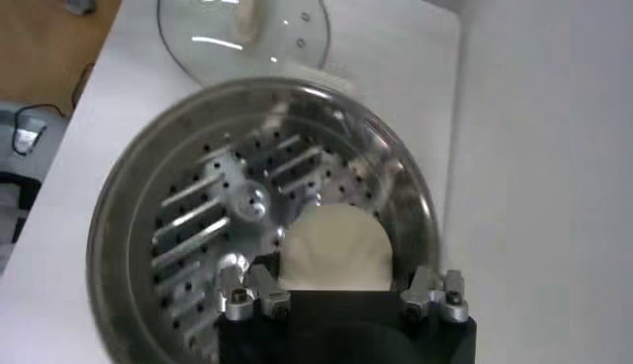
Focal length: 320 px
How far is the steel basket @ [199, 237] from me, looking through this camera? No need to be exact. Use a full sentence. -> From the lens, the steel basket @ [199, 237] is about 33 cm away.
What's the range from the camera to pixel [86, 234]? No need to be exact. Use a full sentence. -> Seen from the camera, pixel [86, 234] lies at a depth of 43 cm.
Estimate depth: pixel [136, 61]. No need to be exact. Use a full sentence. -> Along the camera's viewing axis, pixel [136, 61] is 49 cm out.
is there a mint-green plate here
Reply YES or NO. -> NO
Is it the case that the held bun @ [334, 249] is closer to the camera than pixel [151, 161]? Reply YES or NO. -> YES
